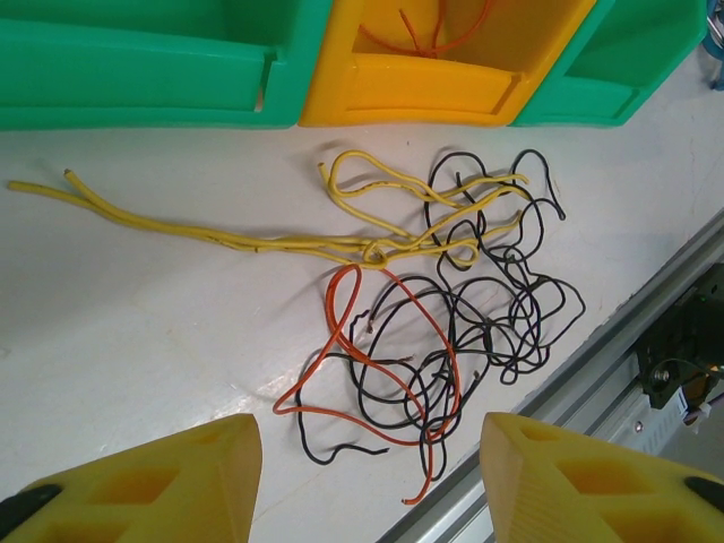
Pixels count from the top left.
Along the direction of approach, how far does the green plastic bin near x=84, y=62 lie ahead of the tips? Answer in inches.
2.2 inches.

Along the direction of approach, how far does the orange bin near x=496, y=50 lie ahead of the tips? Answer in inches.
6.7 inches.

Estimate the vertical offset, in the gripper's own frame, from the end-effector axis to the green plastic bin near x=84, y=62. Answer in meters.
Up 0.071 meters.

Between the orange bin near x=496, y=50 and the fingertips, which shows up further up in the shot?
The orange bin near x=496, y=50.

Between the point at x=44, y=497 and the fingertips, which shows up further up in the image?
The fingertips.

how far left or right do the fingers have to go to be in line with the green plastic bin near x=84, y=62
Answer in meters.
Left 0.074 meters.

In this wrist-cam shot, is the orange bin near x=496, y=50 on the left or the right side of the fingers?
Right.

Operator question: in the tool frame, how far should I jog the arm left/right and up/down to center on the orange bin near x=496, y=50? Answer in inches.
Right 2.4 inches, then up 3.0 inches.

